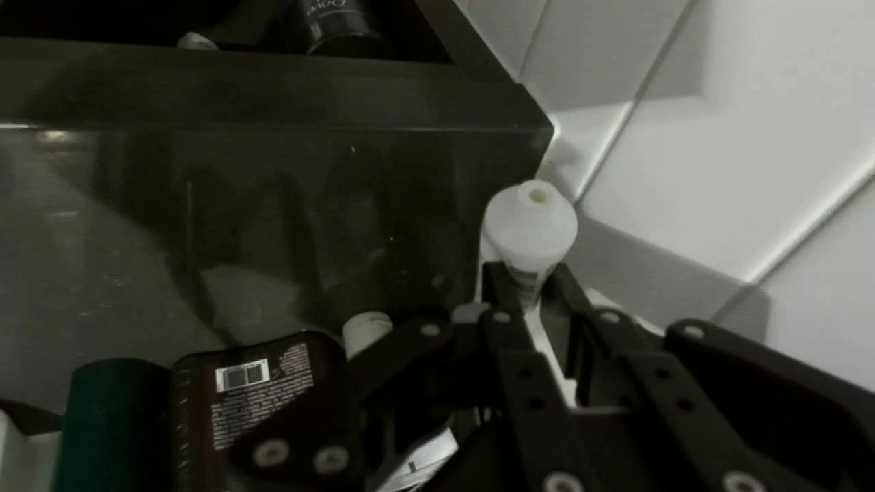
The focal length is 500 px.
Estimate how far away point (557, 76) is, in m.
0.217
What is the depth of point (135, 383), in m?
0.238
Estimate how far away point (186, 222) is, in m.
0.193
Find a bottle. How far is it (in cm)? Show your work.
Location: (530, 219)
Edges: (501, 256), (576, 218)
Size in the image = √((576 - 501)² + (256 - 218)²) = 84 px
Actual size ≈ 2.5 cm
Distance from the camera = focal length × actual size / size in the image = 500 × 2.5 / 84 = 14.9 cm
